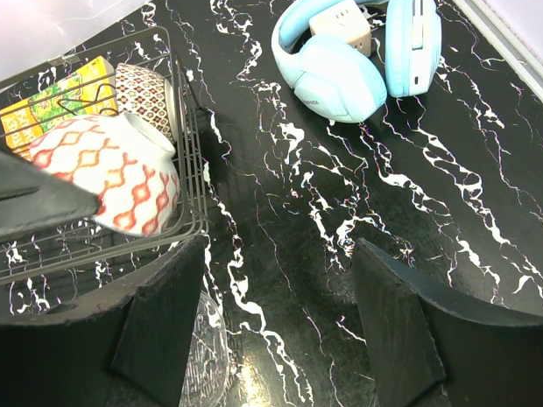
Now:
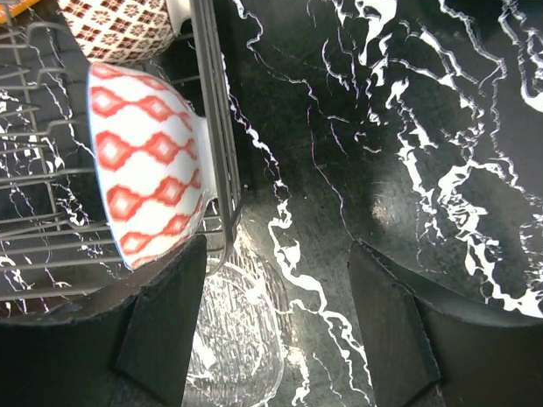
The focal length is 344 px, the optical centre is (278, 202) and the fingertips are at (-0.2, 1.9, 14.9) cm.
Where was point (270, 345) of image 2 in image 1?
[222, 363]
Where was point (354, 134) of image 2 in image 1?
[282, 203]
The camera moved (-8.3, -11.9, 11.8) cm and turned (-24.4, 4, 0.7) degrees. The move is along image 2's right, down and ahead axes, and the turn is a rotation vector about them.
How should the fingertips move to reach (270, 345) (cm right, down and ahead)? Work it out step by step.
Match in image 1: (222, 363)
Lens distortion: small
Corrected for the turn = (222, 363) rotated by (24.4, -4, -0.7) degrees = (204, 208)
Shift in y = 208 - 345 = -137 px
Pixels from centre = 208 - 202 = 6 px
Depth = (focal length · move down - pixels from centre · move ahead) / shift = (344 · (-11.9) - 6 · 11.8) / (-137) = (-4093.6 - 70.8) / (-137) = -4164.4 / (-137) = 30.4 cm
Right of the camera = (x - centre x) · depth / focal length = (270 - 278) · 30.4 / 344 = -0.7 cm
Down from the camera = (y - centre y) · depth / focal length = (345 - 202) · 30.4 / 344 = 12.6 cm
Offset = (right, down, depth) - fingertips = (-0.7, 12.6, 30.4) - (-0.2, 1.9, 14.9) = (-0.5, 10.7, 15.5) cm
If I closed now, would that point be between the fingertips? no
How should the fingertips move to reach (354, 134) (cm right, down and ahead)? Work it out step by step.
Match in image 1: (282, 203)
Lens distortion: small
Corrected for the turn = (282, 203) rotated by (24.4, -4, -0.7) degrees = (256, 47)
Shift in x = 256 - 354 = -98 px
Pixels from centre = 256 - 278 = -22 px
Depth = (focal length · move right - pixels from centre · move ahead) / shift = (344 · (-8.3) - (-22) · 11.8) / (-98) = (-2855.2 - (-259.6)) / (-98) = -2595.6 / (-98) = 26.5 cm
Right of the camera = (x - centre x) · depth / focal length = (354 - 278) · 26.5 / 344 = 5.9 cm
Down from the camera = (y - centre y) · depth / focal length = (134 - 202) · 26.5 / 344 = -5.2 cm
Offset = (right, down, depth) - fingertips = (5.9, -5.2, 26.5) - (-0.2, 1.9, 14.9) = (6.1, -7.1, 11.6) cm
If I closed now, would that point be between the fingertips? no
